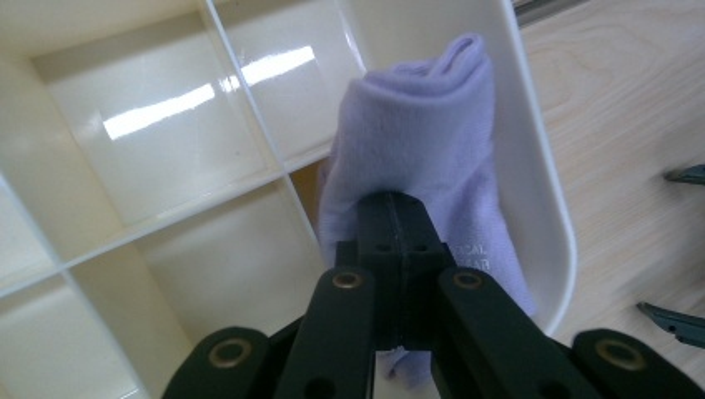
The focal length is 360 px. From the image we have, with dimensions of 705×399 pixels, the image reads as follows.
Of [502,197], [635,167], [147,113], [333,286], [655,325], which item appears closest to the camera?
[333,286]

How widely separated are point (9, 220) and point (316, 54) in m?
0.122

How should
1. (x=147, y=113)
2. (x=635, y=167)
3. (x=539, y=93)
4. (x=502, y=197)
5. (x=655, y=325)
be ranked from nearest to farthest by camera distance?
(x=502, y=197)
(x=147, y=113)
(x=539, y=93)
(x=635, y=167)
(x=655, y=325)

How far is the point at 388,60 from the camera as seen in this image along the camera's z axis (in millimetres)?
140

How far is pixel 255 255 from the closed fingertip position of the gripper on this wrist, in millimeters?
59

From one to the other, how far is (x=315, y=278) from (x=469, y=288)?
0.094m

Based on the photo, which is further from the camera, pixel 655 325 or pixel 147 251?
pixel 655 325

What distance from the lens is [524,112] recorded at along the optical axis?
0.290 feet

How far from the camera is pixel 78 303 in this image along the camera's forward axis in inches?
5.05

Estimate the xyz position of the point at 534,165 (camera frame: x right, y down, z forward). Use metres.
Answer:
(0.047, -0.009, 0.093)

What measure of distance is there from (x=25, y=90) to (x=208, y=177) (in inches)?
2.24

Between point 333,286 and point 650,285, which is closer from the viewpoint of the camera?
point 333,286

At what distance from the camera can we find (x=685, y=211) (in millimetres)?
223

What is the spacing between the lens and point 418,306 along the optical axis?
0.079m

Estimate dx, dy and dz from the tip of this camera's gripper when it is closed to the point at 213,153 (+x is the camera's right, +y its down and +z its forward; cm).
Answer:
(-6.2, -2.5, 2.2)

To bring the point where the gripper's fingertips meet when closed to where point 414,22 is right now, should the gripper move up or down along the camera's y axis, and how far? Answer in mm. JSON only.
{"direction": "up", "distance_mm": 63}

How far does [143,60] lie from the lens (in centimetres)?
12.5

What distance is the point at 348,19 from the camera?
0.145m

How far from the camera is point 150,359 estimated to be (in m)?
0.103

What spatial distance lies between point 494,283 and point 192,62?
0.405 ft

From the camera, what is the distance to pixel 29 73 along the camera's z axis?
0.369 ft

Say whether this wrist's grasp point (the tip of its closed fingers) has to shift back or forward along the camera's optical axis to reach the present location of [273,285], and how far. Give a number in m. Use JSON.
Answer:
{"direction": "forward", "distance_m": 0.034}

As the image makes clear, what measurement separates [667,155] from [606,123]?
5.4 centimetres

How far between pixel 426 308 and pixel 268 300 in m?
0.087

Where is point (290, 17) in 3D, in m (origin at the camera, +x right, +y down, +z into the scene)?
(-0.024, -0.070, 0.139)

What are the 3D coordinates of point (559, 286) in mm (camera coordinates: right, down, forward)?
(56, 23, 96)
